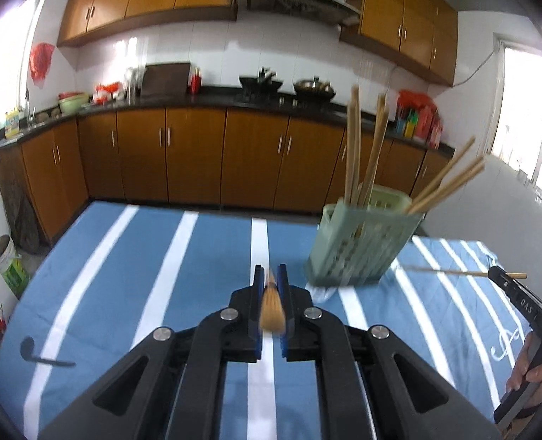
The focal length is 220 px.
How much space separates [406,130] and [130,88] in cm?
246.8

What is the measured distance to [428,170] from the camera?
1.48 m

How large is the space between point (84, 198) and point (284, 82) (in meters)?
1.89

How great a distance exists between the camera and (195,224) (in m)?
0.38

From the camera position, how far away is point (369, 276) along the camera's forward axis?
1.002 feet

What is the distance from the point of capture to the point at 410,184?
1547 millimetres

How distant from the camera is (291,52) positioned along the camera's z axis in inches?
54.66

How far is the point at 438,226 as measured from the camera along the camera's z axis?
1.61 metres

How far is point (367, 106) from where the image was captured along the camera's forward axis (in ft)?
5.54

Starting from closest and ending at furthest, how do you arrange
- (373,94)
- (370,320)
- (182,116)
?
(370,320)
(182,116)
(373,94)

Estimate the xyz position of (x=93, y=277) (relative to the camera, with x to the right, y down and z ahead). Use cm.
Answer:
(-25.8, 8.4, 23.0)

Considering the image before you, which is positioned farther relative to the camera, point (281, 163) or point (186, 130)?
point (281, 163)

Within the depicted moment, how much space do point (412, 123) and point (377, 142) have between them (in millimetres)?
2050

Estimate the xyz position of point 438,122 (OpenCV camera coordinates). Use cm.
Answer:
(148.3, -86.4, 136.0)

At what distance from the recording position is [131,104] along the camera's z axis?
41.07 inches

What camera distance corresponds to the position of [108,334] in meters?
0.17

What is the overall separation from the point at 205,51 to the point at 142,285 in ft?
6.00

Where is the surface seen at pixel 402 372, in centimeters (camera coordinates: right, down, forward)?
(4.1, 4.8, 4.6)

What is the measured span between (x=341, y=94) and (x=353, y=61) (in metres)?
0.36

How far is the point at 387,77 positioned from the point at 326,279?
2147mm

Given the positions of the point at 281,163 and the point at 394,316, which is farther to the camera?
the point at 281,163

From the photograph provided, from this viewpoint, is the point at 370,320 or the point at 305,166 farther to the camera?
the point at 305,166

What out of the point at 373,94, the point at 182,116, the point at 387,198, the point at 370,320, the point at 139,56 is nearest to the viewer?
the point at 370,320
